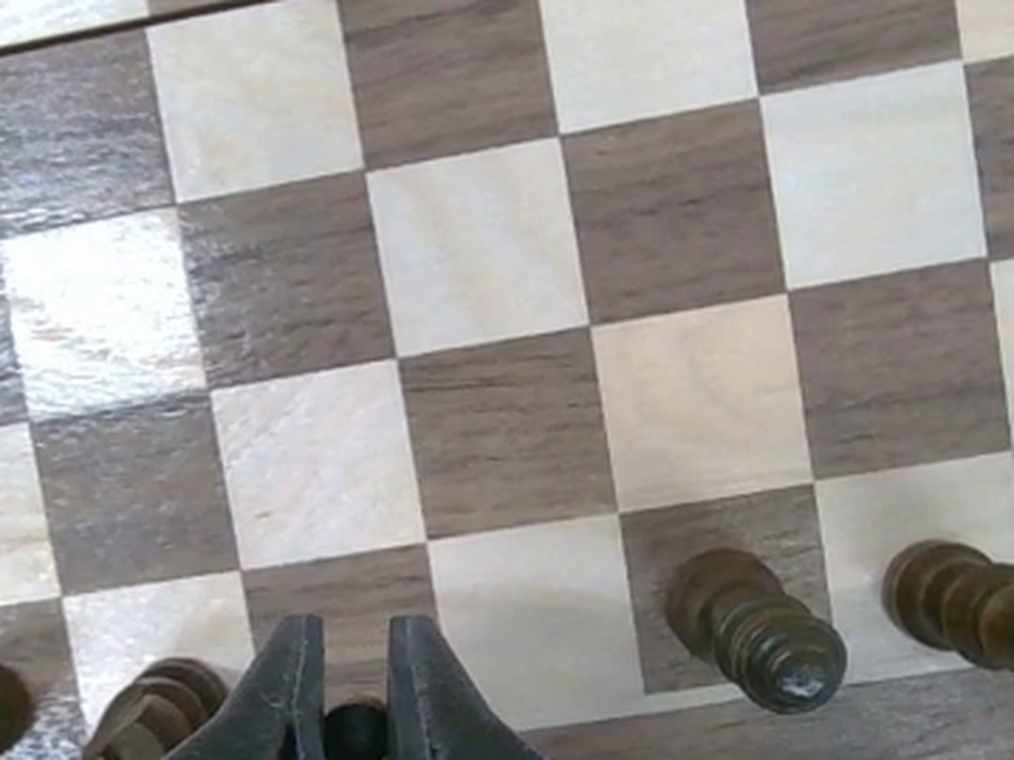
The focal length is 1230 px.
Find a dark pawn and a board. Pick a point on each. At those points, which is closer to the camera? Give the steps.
Dark pawn: pixel (975, 608), depth ≈ 16.3 cm
Board: pixel (826, 227), depth ≈ 18.7 cm
Depths: 16.3 < 18.7
Closer: dark pawn
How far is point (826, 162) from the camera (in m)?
0.187
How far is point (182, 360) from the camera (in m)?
0.198
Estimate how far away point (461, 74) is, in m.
0.190
